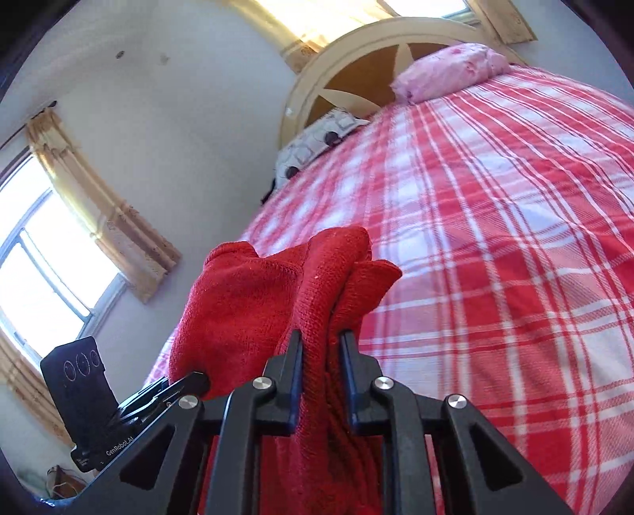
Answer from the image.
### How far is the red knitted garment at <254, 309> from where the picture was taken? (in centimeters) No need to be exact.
15 cm

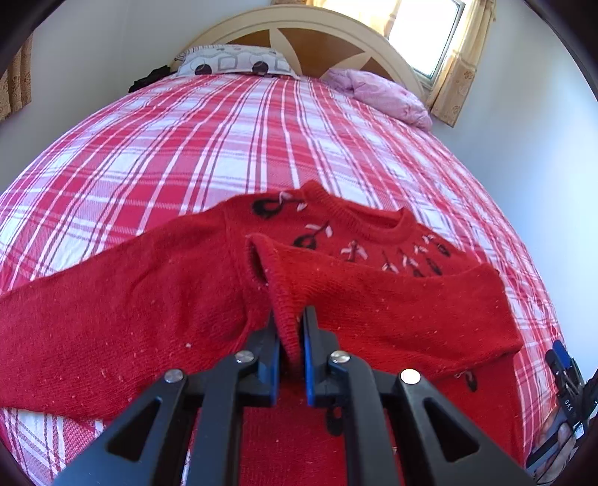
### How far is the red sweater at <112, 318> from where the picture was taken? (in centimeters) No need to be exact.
13 cm

